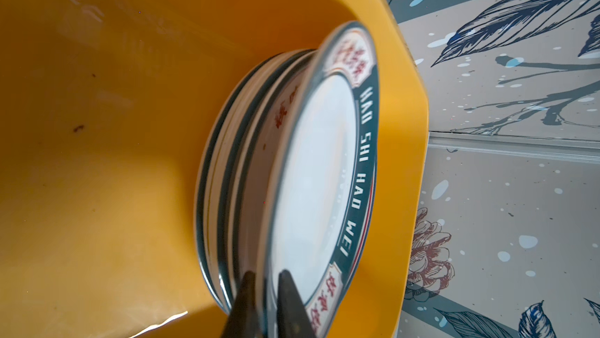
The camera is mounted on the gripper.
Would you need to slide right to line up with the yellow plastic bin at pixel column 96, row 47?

No.

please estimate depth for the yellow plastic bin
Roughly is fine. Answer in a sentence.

Looking through the camera, the yellow plastic bin is about 9 centimetres away.

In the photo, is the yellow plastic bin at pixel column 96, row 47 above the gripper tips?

Yes.

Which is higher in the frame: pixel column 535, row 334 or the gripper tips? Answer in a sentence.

In the frame, the gripper tips appear higher than pixel column 535, row 334.

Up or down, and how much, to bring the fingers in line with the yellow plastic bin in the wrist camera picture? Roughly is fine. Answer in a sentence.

Looking through the wrist camera, the vertical separation between the gripper's forward line and the yellow plastic bin is 8 centimetres up.

